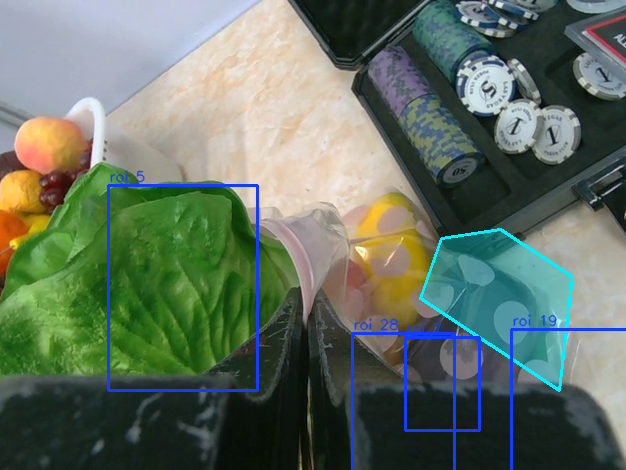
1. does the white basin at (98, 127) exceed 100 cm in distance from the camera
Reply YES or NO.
NO
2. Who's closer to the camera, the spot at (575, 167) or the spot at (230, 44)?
The spot at (575, 167), by the look of it.
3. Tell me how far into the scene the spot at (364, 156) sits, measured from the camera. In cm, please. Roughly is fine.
It's roughly 44 cm from the lens.
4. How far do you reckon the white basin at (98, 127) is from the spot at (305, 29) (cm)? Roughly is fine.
It's about 28 cm.
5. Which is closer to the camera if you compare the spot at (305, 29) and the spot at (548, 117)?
It looks like the spot at (548, 117) is nearer.
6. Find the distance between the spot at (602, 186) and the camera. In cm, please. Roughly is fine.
About 26 cm.
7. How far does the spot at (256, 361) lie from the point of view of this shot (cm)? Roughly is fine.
8 cm, roughly.
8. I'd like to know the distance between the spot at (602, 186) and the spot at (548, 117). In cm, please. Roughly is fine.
My estimate is 6 cm.
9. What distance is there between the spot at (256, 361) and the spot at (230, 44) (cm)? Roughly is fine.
My estimate is 65 cm.
